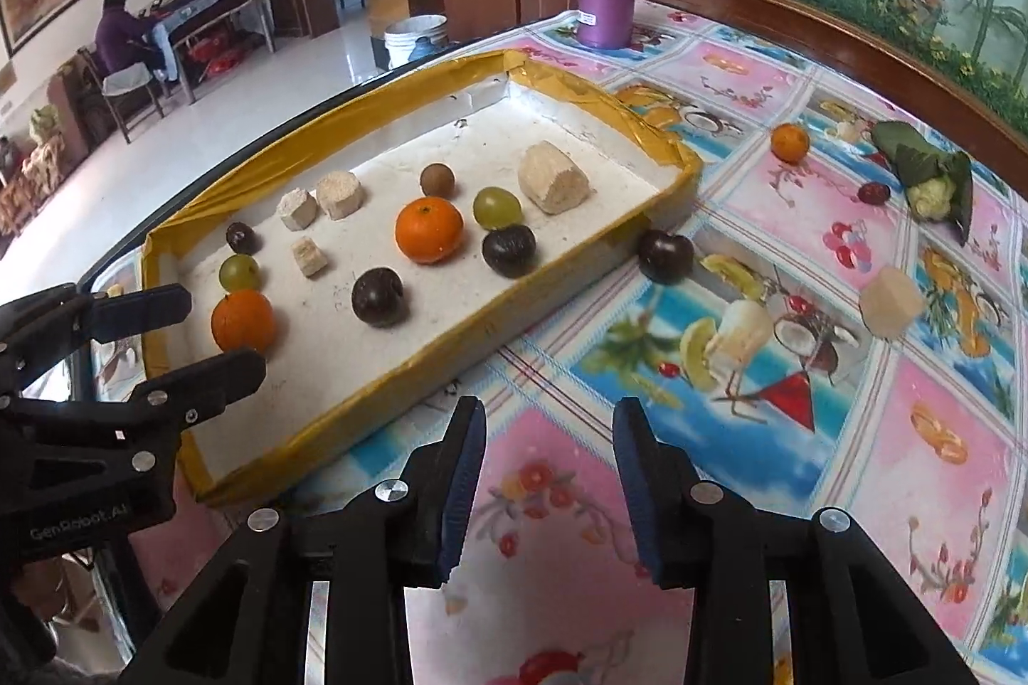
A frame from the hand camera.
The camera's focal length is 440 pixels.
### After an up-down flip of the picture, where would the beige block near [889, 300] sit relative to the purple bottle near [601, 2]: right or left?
Right

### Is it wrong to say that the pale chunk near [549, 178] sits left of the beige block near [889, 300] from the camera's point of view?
No

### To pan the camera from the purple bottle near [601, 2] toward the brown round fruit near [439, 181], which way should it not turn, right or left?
Right

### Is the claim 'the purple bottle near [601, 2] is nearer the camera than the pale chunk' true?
No

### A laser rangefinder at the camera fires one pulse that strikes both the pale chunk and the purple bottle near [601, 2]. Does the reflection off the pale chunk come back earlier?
Yes

